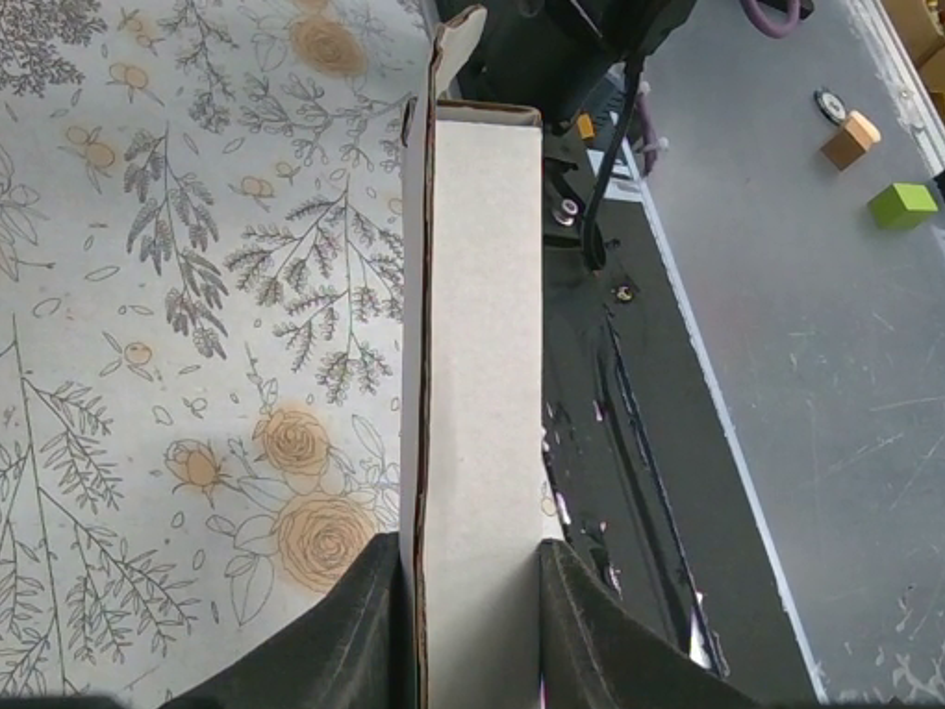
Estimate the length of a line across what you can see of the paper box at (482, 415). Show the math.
Actual size ≈ 2.5 cm
Edges: (403, 415), (540, 415)
Size in the image = 540 − 403 = 137 px
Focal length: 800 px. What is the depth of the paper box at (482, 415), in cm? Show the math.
Distance = focal length × actual size ÷ size in the image = 800 × 2.5 ÷ 137 = 14.6 cm
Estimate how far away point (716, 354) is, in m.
0.454
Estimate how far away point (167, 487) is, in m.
0.277
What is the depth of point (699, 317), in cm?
46.0
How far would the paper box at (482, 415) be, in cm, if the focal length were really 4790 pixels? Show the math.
Distance = focal length × actual size ÷ size in the image = 4790 × 2.5 ÷ 137 = 87.4 cm
